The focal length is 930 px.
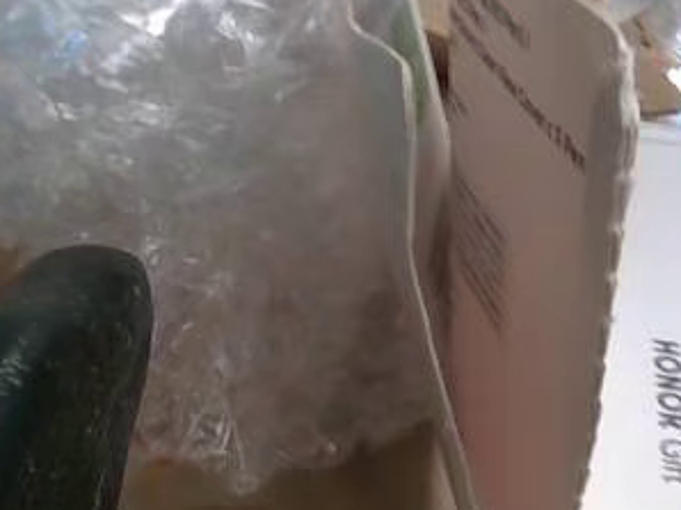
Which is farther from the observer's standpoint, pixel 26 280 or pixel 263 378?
pixel 263 378

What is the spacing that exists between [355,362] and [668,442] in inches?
2.33

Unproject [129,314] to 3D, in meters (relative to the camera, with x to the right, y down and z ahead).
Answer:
(-0.021, 0.006, 0.090)

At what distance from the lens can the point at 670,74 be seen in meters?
0.412

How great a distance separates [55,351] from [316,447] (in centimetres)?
6.3

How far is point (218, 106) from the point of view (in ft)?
0.379

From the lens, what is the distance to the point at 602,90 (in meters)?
0.086

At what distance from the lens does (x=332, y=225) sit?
0.400 ft

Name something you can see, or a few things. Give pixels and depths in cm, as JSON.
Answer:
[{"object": "white torn card", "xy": [526, 229], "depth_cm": 10.7}]

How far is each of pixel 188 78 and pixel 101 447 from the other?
0.051m

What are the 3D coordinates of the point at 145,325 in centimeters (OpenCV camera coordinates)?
(-2.1, 0.8, 9.9)

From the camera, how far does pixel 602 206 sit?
89 mm

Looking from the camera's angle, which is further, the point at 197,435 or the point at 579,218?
the point at 197,435

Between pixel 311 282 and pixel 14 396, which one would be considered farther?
pixel 311 282

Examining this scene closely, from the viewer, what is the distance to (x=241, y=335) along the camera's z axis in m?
0.123

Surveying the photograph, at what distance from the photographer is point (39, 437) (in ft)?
0.214

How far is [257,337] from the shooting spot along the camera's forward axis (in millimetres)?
124
